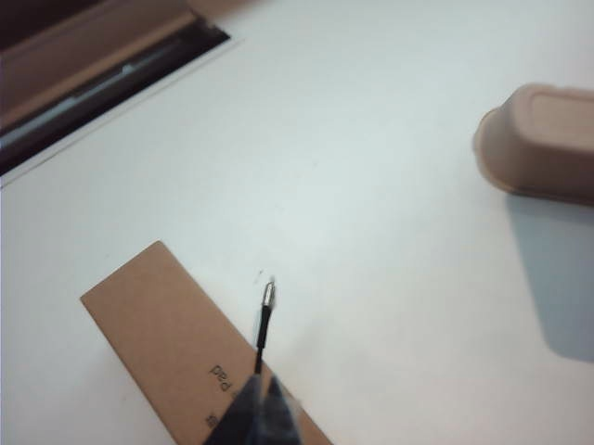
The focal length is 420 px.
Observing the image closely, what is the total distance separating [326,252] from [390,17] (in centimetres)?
35.0

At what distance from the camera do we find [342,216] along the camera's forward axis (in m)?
0.393

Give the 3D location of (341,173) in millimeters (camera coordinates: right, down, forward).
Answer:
(36, -50, 419)

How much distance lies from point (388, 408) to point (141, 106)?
40.6cm

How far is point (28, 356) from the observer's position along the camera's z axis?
1.119 ft

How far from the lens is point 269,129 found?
455mm

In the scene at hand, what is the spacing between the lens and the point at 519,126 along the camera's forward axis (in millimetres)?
374

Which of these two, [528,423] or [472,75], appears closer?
[528,423]

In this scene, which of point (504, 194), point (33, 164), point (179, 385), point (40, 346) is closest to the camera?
point (179, 385)

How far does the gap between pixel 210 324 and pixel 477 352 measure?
0.202 meters

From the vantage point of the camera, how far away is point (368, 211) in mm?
394

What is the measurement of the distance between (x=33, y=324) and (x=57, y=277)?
1.68 inches

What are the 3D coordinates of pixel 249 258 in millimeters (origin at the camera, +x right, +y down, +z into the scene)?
(-50, 31, 376)

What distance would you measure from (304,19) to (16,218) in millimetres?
410

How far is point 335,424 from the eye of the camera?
11.97 inches

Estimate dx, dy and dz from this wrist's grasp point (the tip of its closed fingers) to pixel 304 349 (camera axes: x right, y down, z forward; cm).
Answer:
(0.9, 6.2, 23.7)

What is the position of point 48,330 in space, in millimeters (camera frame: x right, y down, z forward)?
(-213, 89, 351)

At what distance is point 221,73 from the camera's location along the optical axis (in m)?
0.506

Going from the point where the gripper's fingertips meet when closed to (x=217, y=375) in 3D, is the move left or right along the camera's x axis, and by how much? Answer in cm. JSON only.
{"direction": "left", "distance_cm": 4.5}

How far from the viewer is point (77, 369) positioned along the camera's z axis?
1.094ft

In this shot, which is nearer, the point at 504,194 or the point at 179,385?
the point at 179,385

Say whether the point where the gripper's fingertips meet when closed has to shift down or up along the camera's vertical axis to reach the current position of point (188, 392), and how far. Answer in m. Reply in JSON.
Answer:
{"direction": "down", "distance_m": 0.065}

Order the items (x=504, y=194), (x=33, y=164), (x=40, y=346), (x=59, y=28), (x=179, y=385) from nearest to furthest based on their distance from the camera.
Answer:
(x=179, y=385)
(x=40, y=346)
(x=504, y=194)
(x=33, y=164)
(x=59, y=28)

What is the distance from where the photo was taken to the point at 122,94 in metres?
0.497

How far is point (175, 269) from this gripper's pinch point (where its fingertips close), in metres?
0.221

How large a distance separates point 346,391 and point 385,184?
19.4 cm

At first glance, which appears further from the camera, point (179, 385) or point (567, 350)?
point (567, 350)
